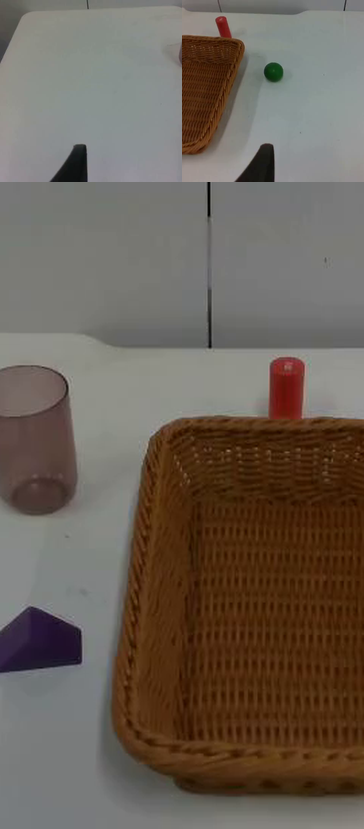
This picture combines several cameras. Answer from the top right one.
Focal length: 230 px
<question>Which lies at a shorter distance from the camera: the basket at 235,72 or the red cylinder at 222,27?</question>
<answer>The basket</answer>
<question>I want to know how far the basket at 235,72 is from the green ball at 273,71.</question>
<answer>8 centimetres</answer>
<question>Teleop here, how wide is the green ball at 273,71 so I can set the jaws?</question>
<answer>4 centimetres</answer>
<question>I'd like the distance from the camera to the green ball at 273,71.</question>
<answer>49 centimetres</answer>
